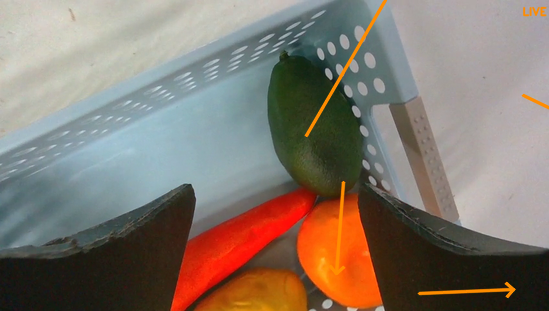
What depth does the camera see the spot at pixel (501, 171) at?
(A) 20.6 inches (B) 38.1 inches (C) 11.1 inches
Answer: C
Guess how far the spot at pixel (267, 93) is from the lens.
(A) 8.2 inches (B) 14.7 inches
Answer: A
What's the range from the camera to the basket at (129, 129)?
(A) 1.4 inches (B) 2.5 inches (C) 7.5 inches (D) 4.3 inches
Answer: C
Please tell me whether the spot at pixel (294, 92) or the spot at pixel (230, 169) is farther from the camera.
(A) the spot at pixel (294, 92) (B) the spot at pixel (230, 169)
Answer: B
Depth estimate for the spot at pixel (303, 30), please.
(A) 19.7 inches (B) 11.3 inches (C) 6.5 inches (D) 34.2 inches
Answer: C
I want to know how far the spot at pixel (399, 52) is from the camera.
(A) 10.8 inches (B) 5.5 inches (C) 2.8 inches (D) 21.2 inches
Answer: B
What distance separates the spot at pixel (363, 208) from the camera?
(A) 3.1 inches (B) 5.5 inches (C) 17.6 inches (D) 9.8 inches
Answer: B
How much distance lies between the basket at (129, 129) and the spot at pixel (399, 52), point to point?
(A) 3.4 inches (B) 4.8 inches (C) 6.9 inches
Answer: C
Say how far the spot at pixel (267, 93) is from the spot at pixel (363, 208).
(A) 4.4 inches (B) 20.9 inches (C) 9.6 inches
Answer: A
